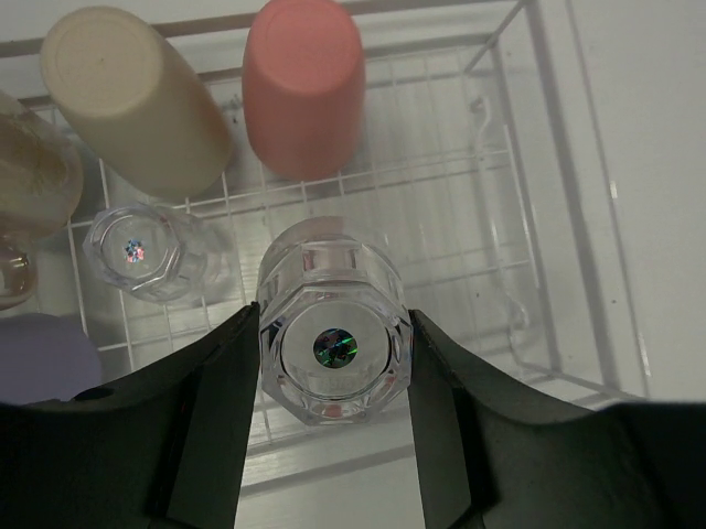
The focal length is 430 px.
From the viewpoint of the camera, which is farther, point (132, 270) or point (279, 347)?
point (132, 270)

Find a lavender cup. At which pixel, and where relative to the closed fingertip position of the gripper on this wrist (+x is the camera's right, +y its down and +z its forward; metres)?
(40, 358), offset (-0.152, 0.029, 0.067)

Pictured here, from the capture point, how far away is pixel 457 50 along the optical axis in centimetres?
37.3

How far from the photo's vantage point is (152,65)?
0.625 feet

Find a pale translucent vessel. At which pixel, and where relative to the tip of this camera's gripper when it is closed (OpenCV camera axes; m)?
(29, 182), offset (-0.170, -0.064, 0.083)

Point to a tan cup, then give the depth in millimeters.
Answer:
(132, 105), 189 millimeters

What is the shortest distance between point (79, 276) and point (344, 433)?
0.775 ft

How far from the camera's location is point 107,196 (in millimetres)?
323

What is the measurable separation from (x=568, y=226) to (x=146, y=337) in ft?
1.183

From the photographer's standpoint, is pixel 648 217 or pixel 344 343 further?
pixel 648 217

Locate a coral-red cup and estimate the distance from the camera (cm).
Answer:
(306, 88), 19.9 cm

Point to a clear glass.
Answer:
(334, 352)

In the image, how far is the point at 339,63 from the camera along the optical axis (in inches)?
7.92

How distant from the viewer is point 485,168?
36.9cm

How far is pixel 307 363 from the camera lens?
0.138 meters

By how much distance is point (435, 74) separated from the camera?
369mm

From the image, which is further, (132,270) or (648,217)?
(648,217)

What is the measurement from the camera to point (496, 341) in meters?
0.361

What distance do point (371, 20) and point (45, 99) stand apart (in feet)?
0.876

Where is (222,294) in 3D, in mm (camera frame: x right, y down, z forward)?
(-100, 21, 336)

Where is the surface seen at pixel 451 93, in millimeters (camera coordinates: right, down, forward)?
(86, -150, 370)

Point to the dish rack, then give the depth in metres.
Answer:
[485,187], 0.368 metres

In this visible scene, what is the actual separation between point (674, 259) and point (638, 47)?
198mm
